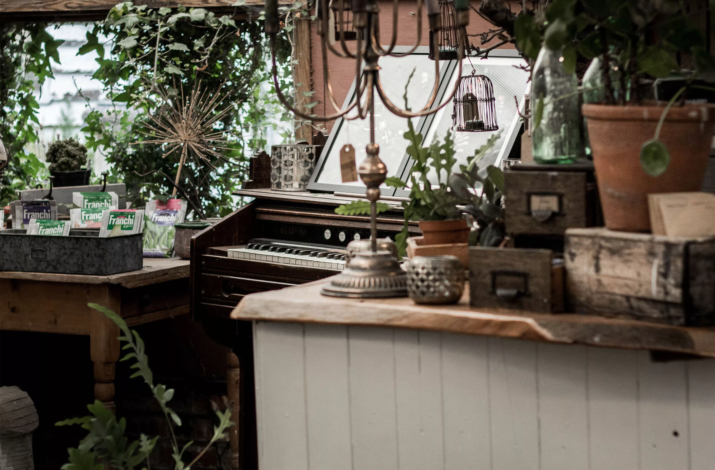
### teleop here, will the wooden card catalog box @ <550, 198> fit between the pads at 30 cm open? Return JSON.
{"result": true}

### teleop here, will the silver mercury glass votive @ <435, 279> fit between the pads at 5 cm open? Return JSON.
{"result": false}

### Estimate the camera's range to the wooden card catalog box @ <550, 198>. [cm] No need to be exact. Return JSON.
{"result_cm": 257}

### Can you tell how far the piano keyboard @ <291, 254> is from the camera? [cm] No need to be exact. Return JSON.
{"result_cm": 456}

